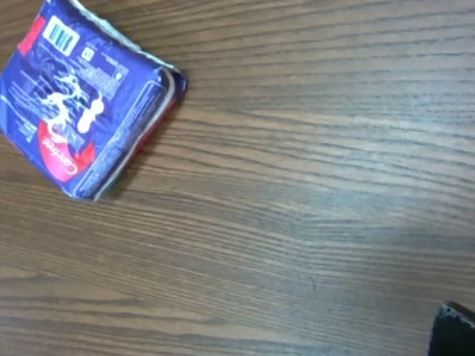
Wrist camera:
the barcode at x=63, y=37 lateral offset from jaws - 0.114 m left
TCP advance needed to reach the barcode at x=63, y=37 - 0.289 m
